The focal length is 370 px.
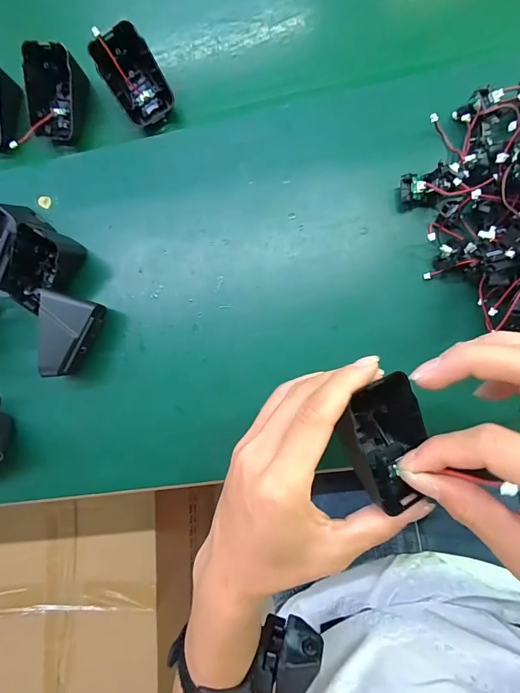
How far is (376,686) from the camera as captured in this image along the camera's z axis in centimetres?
29.3

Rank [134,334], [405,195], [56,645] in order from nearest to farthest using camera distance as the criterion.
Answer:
1. [405,195]
2. [134,334]
3. [56,645]

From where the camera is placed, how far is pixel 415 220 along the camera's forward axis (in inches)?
11.29

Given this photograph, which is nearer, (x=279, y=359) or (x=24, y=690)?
(x=279, y=359)

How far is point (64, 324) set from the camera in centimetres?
27.8

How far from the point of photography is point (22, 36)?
0.628 metres

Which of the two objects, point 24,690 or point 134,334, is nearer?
point 134,334

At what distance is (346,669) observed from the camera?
313 mm

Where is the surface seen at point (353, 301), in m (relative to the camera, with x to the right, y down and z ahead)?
(0.074, -0.036, 0.291)

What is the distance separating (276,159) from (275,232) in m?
0.060

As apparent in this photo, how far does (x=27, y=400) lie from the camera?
323 millimetres

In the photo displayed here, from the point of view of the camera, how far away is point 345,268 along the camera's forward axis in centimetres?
29.2

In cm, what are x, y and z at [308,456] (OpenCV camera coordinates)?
(2.4, 5.4, 18.0)

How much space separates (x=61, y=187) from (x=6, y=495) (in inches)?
10.99

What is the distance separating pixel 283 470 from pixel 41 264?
277 millimetres

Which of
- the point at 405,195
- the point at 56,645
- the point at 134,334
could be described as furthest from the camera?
the point at 56,645

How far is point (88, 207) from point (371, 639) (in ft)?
1.471

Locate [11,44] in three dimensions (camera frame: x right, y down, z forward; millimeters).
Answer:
(-421, -513, 625)

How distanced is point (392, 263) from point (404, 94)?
0.448 feet

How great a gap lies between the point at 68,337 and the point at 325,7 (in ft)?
3.017

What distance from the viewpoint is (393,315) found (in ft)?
0.942

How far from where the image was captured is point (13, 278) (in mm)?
306

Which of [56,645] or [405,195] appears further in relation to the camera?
[56,645]
